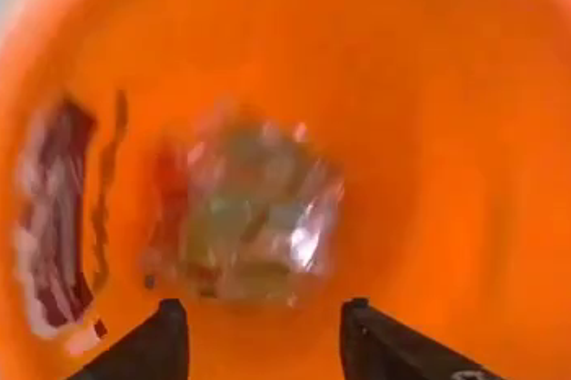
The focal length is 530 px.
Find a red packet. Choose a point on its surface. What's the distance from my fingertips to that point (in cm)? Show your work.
Where the fingertips would meet: pixel (267, 324), depth ≈ 11.0 cm
Red packet: pixel (59, 212), depth ≈ 14.5 cm
Ahead = object depth - fingertip depth = 14.5 - 11.0 = 3.5 cm
Right of the fingertips ≈ -5.4 cm
Down from the fingertips ≈ -2.4 cm
Straight-line distance = √(ahead² + right² + down²) = √(3.5² + (-5.4)² + (-2.4)²) = 6.9 cm
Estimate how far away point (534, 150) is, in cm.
15.2
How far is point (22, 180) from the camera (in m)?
0.122
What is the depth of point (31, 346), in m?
0.119
